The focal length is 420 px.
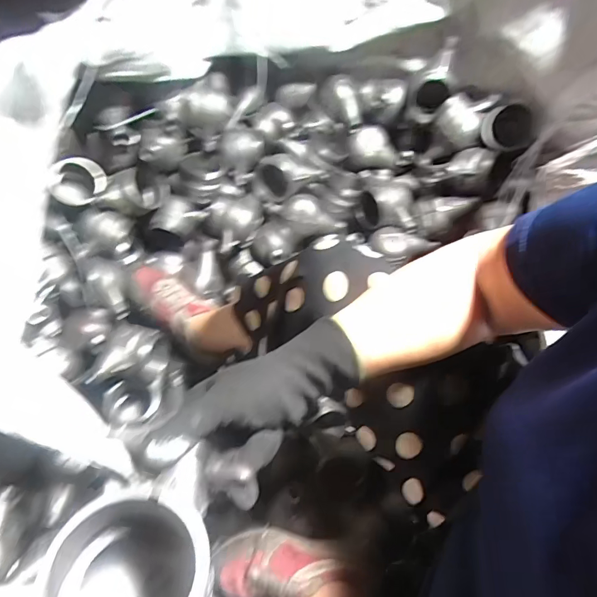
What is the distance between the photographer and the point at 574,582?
18.2 cm

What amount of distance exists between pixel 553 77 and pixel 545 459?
61.5 cm

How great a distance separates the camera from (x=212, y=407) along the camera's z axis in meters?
0.298

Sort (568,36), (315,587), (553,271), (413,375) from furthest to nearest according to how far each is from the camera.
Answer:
(568,36), (315,587), (413,375), (553,271)

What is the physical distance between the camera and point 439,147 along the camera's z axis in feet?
2.527

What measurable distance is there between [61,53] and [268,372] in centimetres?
44.2

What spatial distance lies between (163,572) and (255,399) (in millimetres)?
124

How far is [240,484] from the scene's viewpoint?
0.986 ft

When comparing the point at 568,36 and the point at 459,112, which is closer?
the point at 568,36

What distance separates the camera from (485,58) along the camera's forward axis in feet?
2.388

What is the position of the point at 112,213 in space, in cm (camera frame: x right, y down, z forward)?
(-33.0, -15.2, 75.4)

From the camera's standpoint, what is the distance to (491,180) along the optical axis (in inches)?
28.67

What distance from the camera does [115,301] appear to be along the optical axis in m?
0.733

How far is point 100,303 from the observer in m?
0.704

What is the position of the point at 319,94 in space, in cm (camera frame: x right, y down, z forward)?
(4.2, -41.5, 85.9)

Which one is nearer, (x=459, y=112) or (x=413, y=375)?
(x=413, y=375)

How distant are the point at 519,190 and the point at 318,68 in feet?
1.377

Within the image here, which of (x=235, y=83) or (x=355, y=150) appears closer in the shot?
(x=235, y=83)

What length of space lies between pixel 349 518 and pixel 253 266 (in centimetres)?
49.5

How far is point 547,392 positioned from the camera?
24.0 centimetres

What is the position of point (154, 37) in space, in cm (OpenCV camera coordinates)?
(-26.5, -48.1, 78.0)

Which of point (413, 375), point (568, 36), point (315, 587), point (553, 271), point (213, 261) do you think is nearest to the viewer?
point (553, 271)

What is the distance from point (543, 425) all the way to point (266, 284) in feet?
1.099
